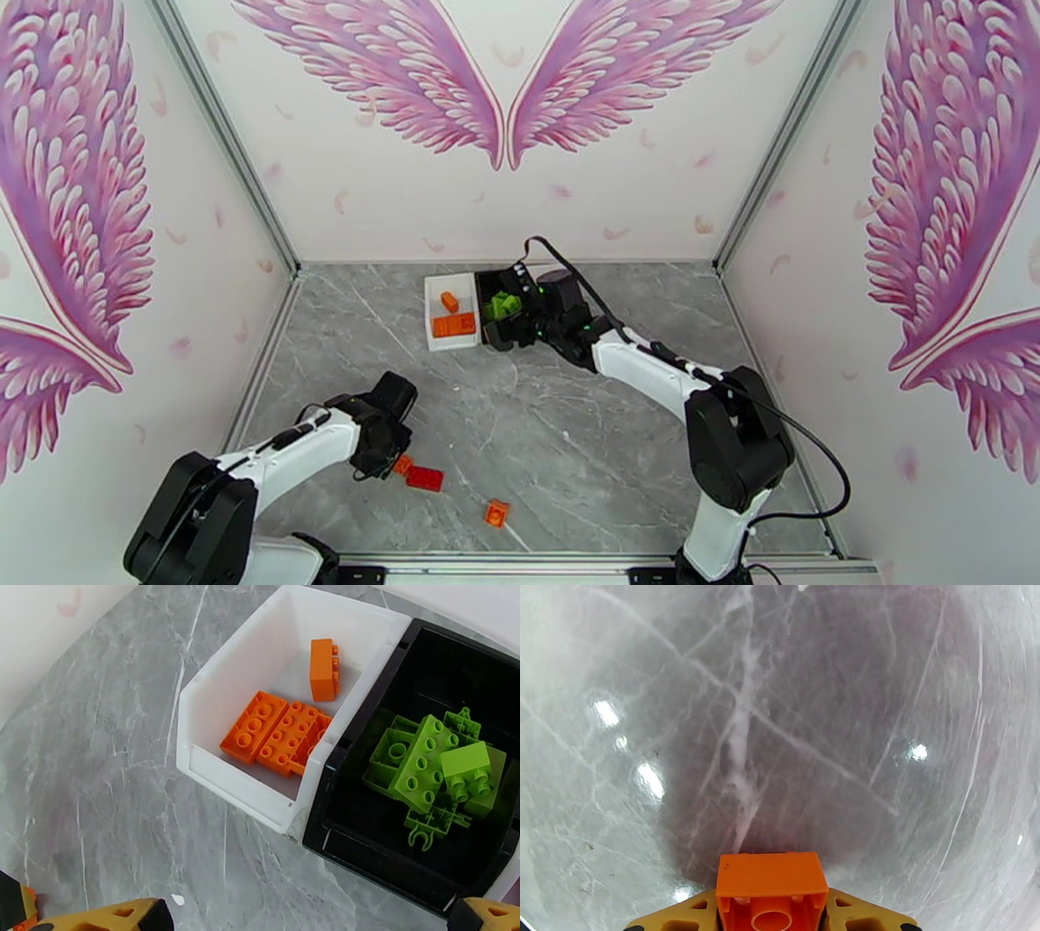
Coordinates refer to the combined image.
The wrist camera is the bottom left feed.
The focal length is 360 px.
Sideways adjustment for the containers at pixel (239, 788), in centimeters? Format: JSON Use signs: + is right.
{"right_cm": -4.9}

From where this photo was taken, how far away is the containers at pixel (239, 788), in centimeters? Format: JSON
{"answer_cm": 24.7}

